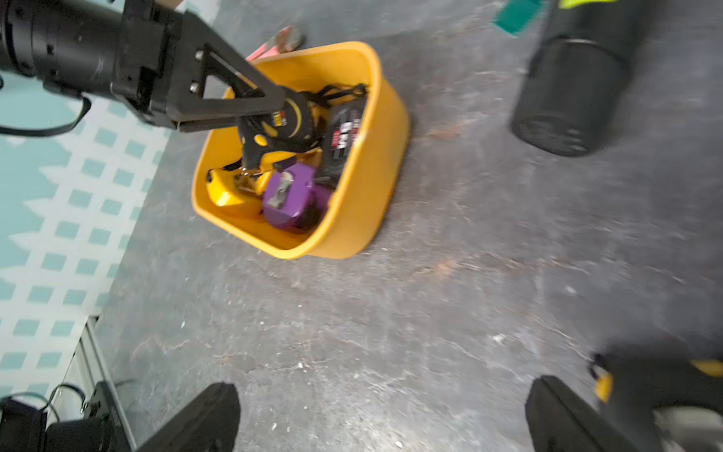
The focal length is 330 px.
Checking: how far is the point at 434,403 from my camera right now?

20.9 centimeters

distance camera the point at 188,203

54.6 centimeters

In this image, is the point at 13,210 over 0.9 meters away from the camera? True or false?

false

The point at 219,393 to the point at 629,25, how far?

22.4 centimeters

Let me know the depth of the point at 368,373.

24.6 centimeters

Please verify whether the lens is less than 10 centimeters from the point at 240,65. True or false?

false

